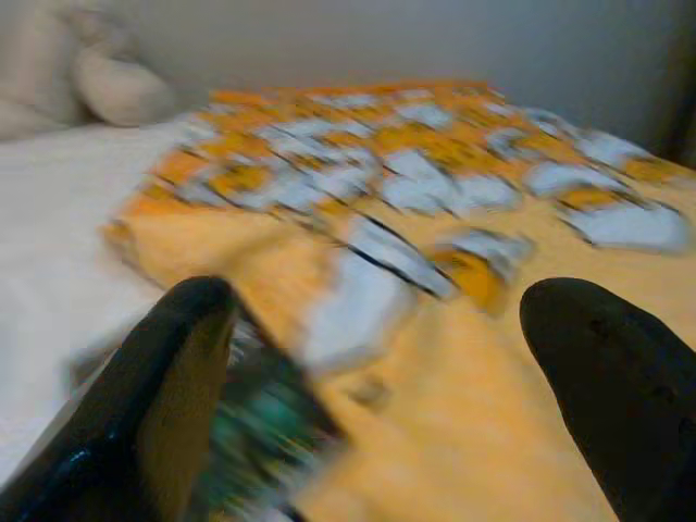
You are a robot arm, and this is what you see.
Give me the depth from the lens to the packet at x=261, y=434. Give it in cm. 25
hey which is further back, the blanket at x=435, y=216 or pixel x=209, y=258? blanket at x=435, y=216
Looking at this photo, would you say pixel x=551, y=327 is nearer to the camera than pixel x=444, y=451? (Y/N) Y
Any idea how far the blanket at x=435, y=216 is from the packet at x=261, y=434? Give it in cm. 34
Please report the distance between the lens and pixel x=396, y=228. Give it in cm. 49
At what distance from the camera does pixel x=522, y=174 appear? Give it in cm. 61
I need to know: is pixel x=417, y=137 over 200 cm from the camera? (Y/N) N
